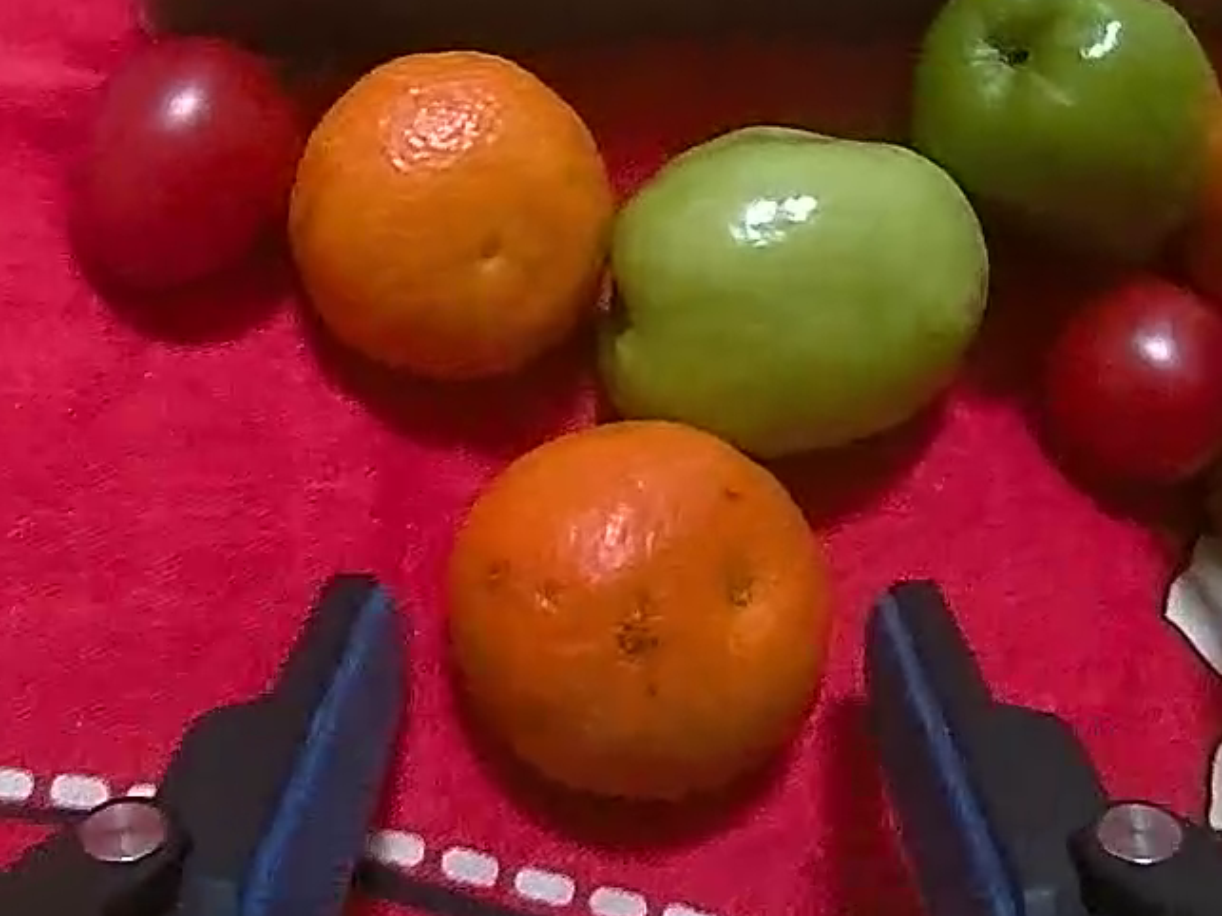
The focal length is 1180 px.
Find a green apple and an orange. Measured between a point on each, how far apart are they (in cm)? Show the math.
Green apple: pixel (801, 284), depth ≈ 12.8 cm
Orange: pixel (631, 576), depth ≈ 11.0 cm
Offset across the image ≈ 3.4 cm
Depth offset = 12.8 - 11.0 = 1.8 cm
Total distance = √(offset across the image² + depth offset²) = √(3.4² + 1.8²) = 3.8 cm
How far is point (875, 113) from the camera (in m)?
0.166
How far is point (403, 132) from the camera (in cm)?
12.7
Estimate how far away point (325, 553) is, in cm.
12.8
